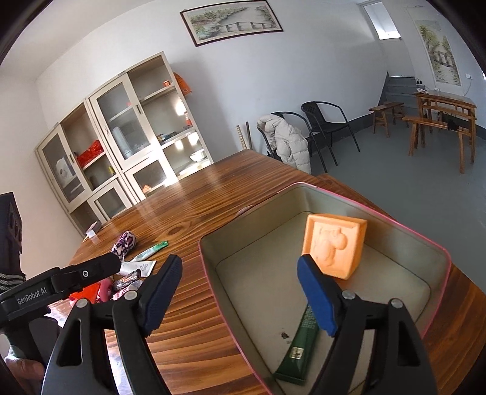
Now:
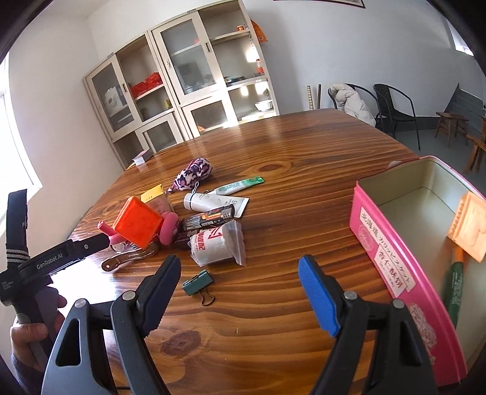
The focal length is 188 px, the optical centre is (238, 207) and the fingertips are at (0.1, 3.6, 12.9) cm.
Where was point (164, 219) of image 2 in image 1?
[100, 285]
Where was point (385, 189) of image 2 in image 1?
[241, 235]
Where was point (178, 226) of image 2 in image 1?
[111, 289]
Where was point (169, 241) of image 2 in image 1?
[106, 300]
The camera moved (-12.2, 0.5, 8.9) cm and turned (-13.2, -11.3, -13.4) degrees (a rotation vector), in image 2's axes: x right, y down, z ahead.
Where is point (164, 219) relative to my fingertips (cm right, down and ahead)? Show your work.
In image 1: (100, 285)
Lens distortion: too large to triangulate
Depth ≈ 23.5 cm
Right of the camera ≈ -9.8 cm
Down from the camera ≈ 1.6 cm
From the fingertips = (right, down, depth) - fingertips = (-9.8, 1.6, 23.5) - (0.1, 3.6, 12.9) = (-9.9, -2.0, 10.6) cm
Is that point where the fingertips would close? no
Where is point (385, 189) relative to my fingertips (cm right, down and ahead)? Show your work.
In image 1: (241, 235)
Lens distortion: too large to triangulate
Depth ≈ 17.7 cm
Right of the camera ≈ 18.0 cm
Down from the camera ≈ -2.2 cm
From the fingertips = (right, down, depth) - fingertips = (18.0, -2.2, 17.7) - (0.1, 3.6, 12.9) = (17.9, -5.8, 4.8) cm
Is that point where the fingertips would close? no
